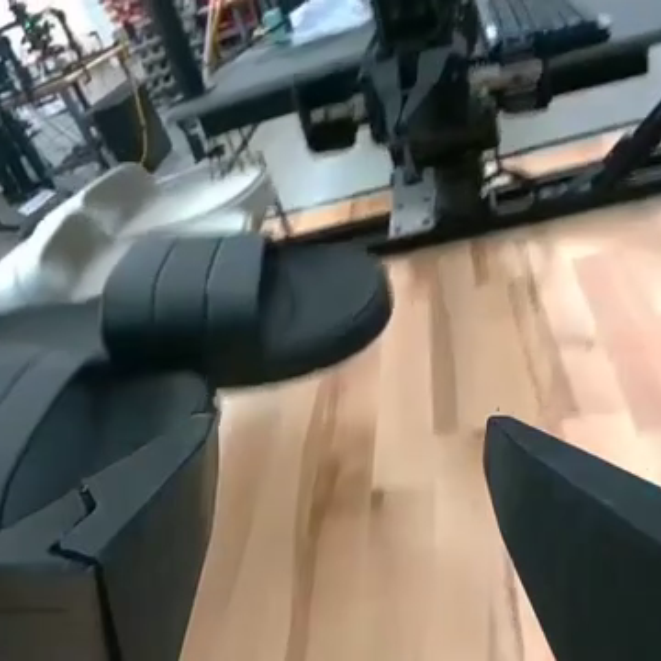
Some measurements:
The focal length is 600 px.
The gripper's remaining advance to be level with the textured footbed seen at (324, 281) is 221 millimetres.
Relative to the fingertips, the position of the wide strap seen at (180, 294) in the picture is higher.
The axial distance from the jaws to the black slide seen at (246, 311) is 182 millimetres.
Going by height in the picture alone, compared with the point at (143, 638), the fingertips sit higher.
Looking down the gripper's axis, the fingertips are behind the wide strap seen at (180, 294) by 190 millimetres.
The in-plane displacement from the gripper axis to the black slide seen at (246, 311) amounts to 36 millimetres left and 33 millimetres down.
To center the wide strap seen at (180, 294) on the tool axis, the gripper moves 70 millimetres left and 27 millimetres down.
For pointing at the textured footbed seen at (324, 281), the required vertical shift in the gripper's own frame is down.
